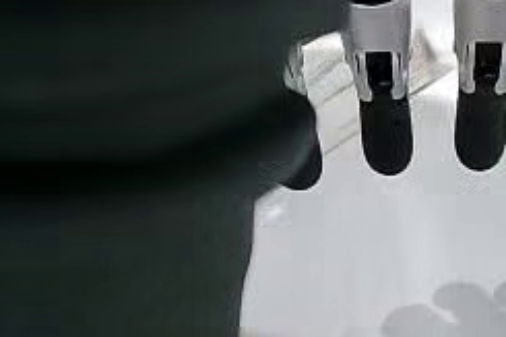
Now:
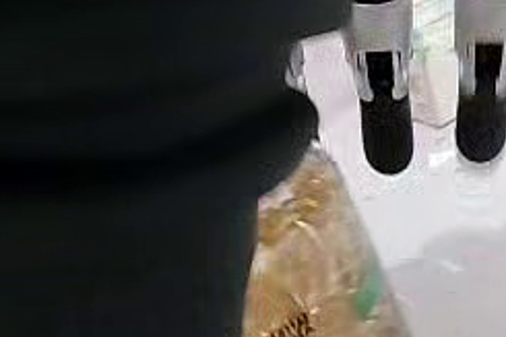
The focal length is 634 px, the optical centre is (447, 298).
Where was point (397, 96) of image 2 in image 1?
on the gripper
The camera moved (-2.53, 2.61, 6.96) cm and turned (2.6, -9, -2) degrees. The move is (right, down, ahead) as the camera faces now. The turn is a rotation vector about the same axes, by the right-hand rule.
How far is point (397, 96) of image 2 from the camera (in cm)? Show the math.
Match in image 1: it moves with the camera, so can't triangulate
Estimated depth ≈ 12.4 cm
